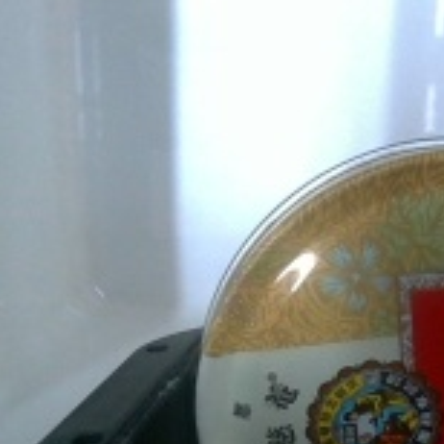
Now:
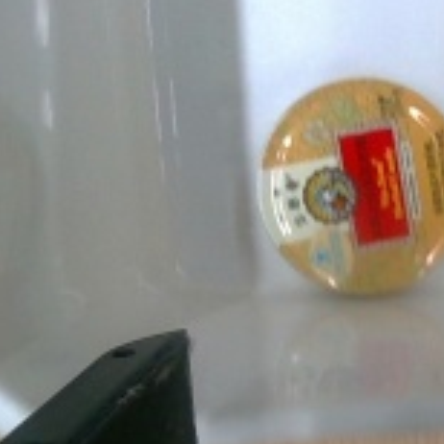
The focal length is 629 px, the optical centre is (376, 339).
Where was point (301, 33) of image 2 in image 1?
[237, 69]
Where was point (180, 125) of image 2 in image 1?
[106, 149]
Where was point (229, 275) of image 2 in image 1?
[149, 301]
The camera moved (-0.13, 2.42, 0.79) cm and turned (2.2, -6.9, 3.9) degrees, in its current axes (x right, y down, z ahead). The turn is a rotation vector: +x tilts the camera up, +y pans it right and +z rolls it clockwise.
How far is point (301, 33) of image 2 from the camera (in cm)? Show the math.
In image 1: (237, 69)
Lens distortion: small
With the camera's turn undone = (237, 69) rotated by (-2.2, 6.9, -3.9) degrees = (300, 109)
Disparity in y = 109 - 33 = 76 px
Pixels from centre = 109 - 339 = -230 px
Depth = (focal length * move down - pixels from centre * move ahead) / disparity = (629 * 2.42 - (-230) * 0.79) / 76 = (1522.18 - (-181.7)) / 76 = 1703.88 / 76 = 22.4 cm
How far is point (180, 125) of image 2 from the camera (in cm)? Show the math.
In image 1: (106, 149)
Lens distortion: small
With the camera's turn undone = (106, 149) rotated by (-2.2, 6.9, -3.9) degrees = (183, 198)
Disparity in y = 198 - 125 = 73 px
Pixels from centre = 198 - 339 = -141 px
Depth = (focal length * move down - pixels from centre * move ahead) / disparity = (629 * 2.42 - (-141) * 0.79) / 73 = (1522.18 - (-111.39)) / 73 = 1633.57 / 73 = 22.4 cm
